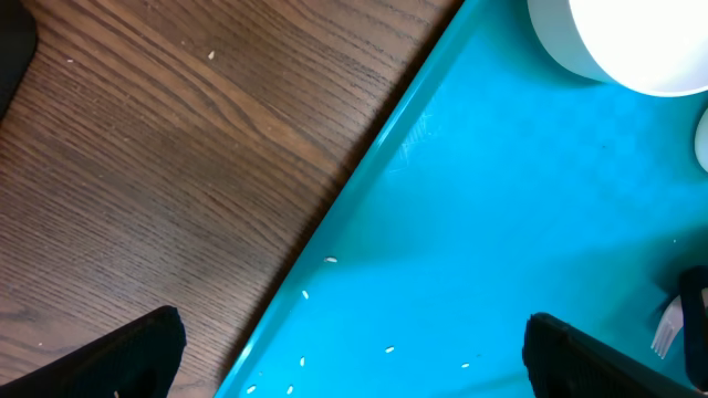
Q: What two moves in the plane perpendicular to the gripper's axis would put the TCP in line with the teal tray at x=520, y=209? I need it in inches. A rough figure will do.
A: You'd move 4 in to the right and 1 in down.
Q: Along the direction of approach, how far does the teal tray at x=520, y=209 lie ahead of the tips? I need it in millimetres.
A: 119 mm.
